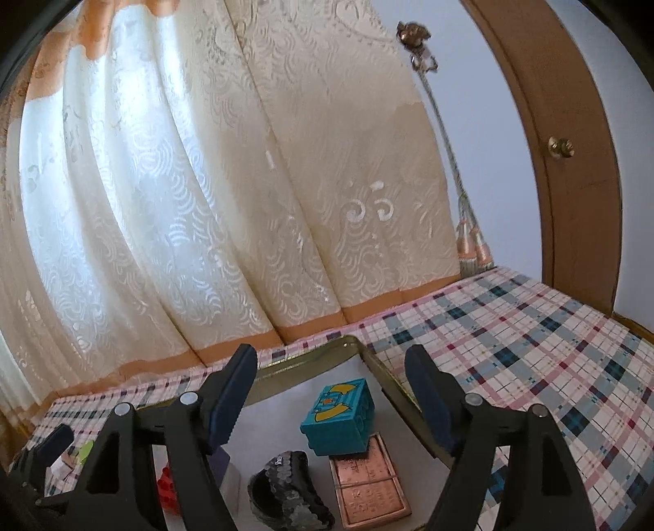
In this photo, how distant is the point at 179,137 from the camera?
9.54 inches

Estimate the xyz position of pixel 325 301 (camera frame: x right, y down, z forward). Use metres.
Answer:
(-0.006, 0.028, 0.354)

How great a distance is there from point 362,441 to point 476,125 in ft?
1.725

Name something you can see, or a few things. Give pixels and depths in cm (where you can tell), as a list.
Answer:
- teal chest [339,416]: 15.2 cm
- wooden door [560,163]
- copper plate [368,481]: 12.5 cm

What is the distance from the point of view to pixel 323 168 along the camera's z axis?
0.281 metres

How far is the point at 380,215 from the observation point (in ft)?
1.031

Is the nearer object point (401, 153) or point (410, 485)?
point (410, 485)

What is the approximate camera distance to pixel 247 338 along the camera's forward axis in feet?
1.170

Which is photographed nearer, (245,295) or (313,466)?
(313,466)

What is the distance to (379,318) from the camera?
1.162ft

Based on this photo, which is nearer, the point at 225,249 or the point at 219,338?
the point at 225,249

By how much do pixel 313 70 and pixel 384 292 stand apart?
324 millimetres

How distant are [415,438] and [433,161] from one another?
1.078 ft

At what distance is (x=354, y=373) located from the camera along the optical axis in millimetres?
248

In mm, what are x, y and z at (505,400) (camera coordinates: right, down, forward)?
(153, 104, 161)

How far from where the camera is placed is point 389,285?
357 millimetres

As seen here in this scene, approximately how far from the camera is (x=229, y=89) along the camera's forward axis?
23.0 centimetres

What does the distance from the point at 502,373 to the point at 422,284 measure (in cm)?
20.2
